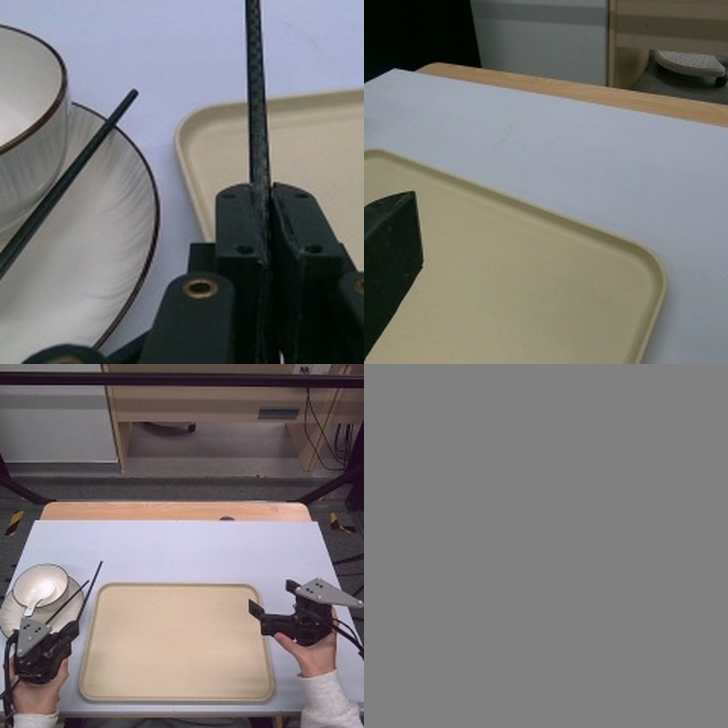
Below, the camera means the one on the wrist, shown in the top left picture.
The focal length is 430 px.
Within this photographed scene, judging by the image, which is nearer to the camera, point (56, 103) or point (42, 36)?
point (56, 103)

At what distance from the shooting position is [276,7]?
39.4 centimetres

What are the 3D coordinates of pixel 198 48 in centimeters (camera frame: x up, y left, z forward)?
(10.3, -1.4, 33.6)

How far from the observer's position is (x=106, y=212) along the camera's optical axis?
206 millimetres

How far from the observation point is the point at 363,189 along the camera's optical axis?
0.229m

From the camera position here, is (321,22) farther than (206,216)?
Yes

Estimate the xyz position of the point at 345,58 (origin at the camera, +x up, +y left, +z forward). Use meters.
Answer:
(0.098, -0.129, 0.332)

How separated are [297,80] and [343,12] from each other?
0.134m

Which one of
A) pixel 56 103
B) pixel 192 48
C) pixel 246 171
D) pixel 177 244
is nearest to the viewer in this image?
pixel 56 103

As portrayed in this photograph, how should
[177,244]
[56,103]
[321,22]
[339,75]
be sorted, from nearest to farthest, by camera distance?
[56,103] < [177,244] < [339,75] < [321,22]

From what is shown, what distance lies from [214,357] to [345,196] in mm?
190

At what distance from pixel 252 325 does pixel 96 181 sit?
6.05 inches

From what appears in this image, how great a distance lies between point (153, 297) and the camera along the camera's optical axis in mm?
184

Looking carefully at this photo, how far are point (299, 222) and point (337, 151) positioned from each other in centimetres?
18.3

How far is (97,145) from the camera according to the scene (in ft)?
0.666

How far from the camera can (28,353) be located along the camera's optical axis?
16.2cm

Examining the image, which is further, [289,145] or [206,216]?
[289,145]

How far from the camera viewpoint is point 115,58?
0.321 metres

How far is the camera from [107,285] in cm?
17.7

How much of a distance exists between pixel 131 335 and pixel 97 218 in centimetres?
5.9

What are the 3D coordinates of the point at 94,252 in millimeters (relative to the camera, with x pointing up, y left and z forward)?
(-31, 38, 193)

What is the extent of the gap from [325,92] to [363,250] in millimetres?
119

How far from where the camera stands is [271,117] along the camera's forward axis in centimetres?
27.1
